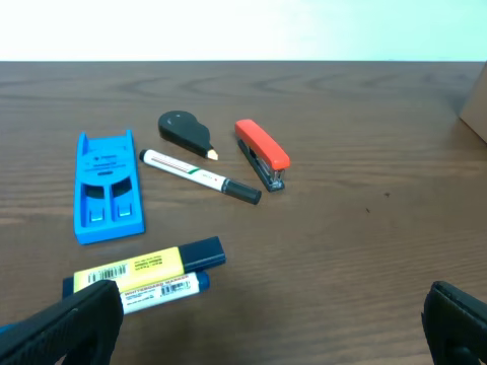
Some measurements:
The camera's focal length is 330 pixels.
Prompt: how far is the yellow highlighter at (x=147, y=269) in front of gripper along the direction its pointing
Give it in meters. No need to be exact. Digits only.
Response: 0.12

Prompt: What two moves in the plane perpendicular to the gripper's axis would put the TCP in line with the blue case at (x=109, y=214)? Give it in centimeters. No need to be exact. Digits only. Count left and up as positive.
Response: [14, -7]

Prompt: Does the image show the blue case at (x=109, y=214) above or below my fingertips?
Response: above

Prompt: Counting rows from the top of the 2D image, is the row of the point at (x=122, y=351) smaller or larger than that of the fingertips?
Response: larger

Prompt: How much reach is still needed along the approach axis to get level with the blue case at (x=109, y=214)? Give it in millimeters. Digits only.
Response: 165

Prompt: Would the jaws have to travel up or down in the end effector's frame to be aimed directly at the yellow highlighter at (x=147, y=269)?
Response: down

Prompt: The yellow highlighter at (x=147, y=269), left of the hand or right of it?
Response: left

